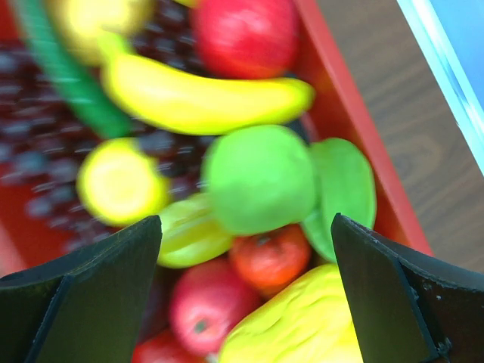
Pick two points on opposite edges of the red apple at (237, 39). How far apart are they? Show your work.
Real span ~ 7.0 cm
Endpoints: (197, 39), (298, 39)
Span in pixels = 298 - 197 = 101 px
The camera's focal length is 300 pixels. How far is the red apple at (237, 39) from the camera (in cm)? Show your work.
Depth = focal length * real span / span in pixels = 300 * 7.0 / 101 = 20.8 cm
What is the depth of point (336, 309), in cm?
19.7
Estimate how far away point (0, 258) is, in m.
0.215
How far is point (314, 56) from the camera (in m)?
0.217
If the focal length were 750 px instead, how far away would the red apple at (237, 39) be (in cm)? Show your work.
Depth = focal length * real span / span in pixels = 750 * 7.0 / 101 = 52.0 cm
